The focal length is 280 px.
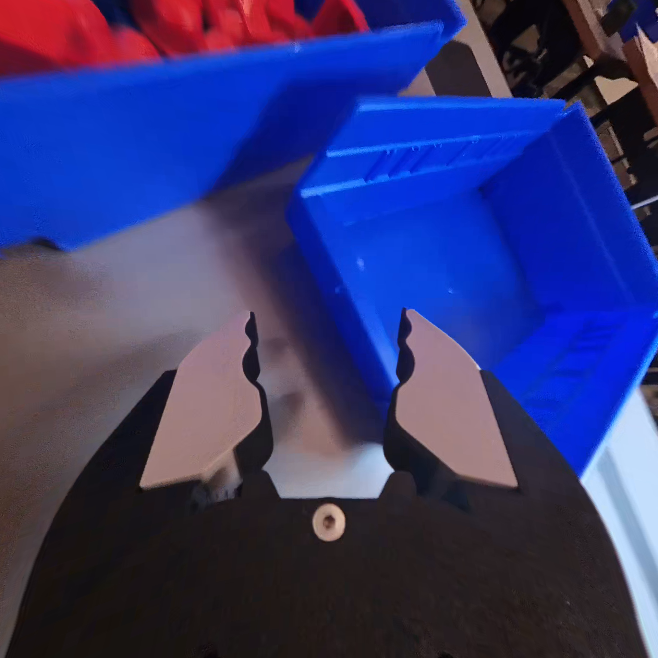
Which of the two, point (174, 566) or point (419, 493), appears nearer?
point (174, 566)

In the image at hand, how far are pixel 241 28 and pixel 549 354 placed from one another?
0.366 metres

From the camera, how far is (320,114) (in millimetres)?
174

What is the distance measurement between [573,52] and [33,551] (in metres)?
2.049

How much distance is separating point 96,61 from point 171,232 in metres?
0.081

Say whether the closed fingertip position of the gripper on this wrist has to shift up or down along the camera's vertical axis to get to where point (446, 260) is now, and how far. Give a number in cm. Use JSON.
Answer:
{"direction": "up", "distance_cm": 6.2}

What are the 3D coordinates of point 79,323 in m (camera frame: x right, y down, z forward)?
(-0.131, -0.003, 0.145)

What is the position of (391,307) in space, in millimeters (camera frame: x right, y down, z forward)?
(54, -19, 239)

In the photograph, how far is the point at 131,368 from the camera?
151 millimetres

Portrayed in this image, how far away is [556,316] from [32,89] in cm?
43.9

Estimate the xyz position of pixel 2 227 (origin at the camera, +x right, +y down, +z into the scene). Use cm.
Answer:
(-13.0, -4.0, 11.0)

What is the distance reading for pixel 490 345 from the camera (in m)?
0.287

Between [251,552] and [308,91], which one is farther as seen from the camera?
[308,91]

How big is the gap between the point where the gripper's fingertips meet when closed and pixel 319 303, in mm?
68

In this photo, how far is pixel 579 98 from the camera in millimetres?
2749

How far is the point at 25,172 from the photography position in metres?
0.093

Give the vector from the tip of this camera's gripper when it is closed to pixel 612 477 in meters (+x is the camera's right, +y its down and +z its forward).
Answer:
(0.352, 0.193, 0.198)

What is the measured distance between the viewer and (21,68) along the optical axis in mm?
112

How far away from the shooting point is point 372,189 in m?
0.203

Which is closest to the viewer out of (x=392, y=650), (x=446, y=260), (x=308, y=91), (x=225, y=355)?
(x=392, y=650)

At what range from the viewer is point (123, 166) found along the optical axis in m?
0.116

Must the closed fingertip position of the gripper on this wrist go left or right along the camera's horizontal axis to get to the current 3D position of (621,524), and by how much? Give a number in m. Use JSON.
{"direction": "right", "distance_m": 0.349}

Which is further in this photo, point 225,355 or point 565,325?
point 565,325

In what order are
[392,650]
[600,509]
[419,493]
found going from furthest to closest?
[600,509] > [419,493] > [392,650]

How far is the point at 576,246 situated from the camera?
29.2cm

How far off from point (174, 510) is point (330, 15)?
0.299 meters

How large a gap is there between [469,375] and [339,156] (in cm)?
13.1
